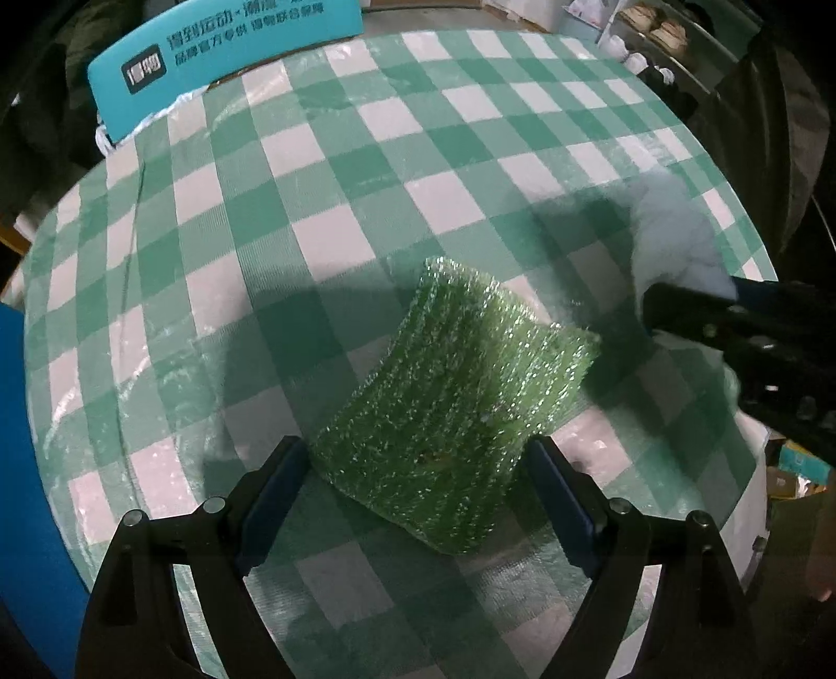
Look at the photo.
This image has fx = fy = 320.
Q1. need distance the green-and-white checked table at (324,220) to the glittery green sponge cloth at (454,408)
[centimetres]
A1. 10.4cm

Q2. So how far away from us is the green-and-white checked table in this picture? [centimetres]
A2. 13.9cm

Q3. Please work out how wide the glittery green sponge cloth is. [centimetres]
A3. 6.3cm

